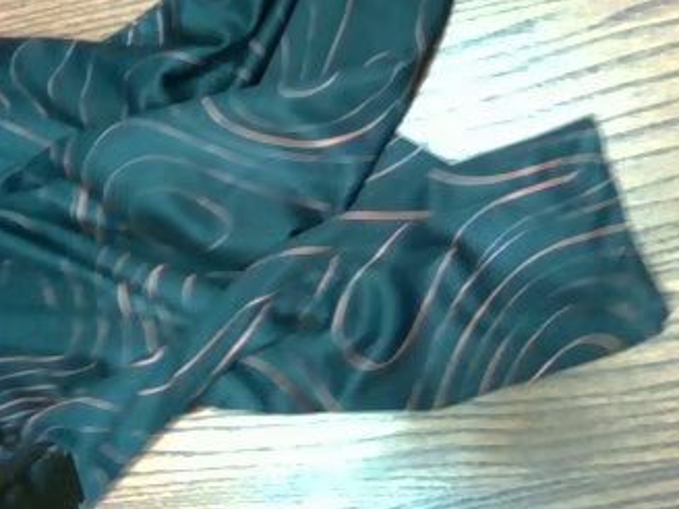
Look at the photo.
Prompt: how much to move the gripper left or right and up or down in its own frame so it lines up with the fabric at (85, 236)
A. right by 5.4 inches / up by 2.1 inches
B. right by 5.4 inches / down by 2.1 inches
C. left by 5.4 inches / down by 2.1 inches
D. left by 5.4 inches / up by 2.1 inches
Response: C.

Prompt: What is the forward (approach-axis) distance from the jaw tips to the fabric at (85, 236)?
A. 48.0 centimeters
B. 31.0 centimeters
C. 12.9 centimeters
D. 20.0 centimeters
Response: D.

